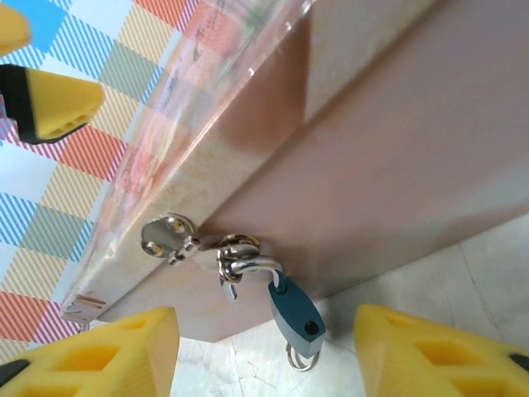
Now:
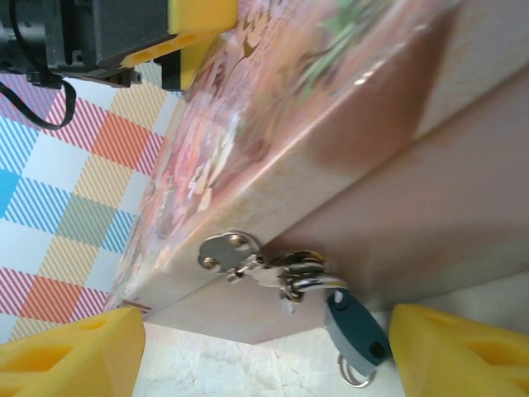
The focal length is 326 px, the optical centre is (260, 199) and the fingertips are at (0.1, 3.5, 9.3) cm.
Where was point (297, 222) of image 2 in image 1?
[224, 202]
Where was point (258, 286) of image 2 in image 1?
[203, 273]
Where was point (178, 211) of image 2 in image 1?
[128, 205]
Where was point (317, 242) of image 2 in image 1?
[250, 225]
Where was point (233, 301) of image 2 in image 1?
[185, 292]
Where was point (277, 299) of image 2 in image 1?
[219, 284]
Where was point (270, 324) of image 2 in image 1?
[225, 318]
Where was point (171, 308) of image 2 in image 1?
[125, 302]
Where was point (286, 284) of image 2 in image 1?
[225, 268]
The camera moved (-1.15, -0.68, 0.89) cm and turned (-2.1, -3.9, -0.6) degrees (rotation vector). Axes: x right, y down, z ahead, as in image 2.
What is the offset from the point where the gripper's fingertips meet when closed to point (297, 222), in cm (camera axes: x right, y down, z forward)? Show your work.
Same point in image 1: (224, 202)
Lens distortion: small
Corrected for the turn = (224, 202) rotated by (2.1, 3.9, 0.6) degrees = (246, 190)
Disparity in x = 246 - 297 = -51 px
Pixels from centre = 246 - 260 = -14 px
Depth = (focal length · move right - pixels from centre · move ahead) / disparity = (326 · (-1.15) - (-14) · 0.89) / (-51) = (-374.9 - (-12.46)) / (-51) = -362.44 / (-51) = 7.1 cm
Right of the camera = (x - centre x) · depth / focal length = (297 - 260) · 7.1 / 326 = 0.8 cm
Down from the camera = (y - centre y) · depth / focal length = (222 - 199) · 7.1 / 326 = 0.5 cm
From the fingertips = (right, down, depth) - fingertips = (0.8, 0.5, 7.1) - (0.1, 3.5, 9.3) = (0.7, -3.0, -2.2) cm
Between the fingers? no
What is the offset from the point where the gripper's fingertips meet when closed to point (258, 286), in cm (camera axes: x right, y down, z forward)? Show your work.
Same point in image 1: (203, 273)
Lens distortion: small
Corrected for the turn = (203, 273) rotated by (2.1, 3.9, 0.6) degrees = (225, 259)
Disparity in x = 225 - 258 = -33 px
Pixels from centre = 225 - 260 = -35 px
Depth = (focal length · move right - pixels from centre · move ahead) / disparity = (326 · (-1.15) - (-35) · 0.89) / (-33) = (-374.9 - (-31.15)) / (-33) = -343.75 / (-33) = 10.4 cm
Right of the camera = (x - centre x) · depth / focal length = (258 - 260) · 10.4 / 326 = -0.1 cm
Down from the camera = (y - centre y) · depth / focal length = (286 - 199) · 10.4 / 326 = 2.8 cm
From the fingertips = (right, down, depth) - fingertips = (-0.1, 2.8, 10.4) - (0.1, 3.5, 9.3) = (-0.2, -0.7, 1.1) cm
Between the fingers? maybe
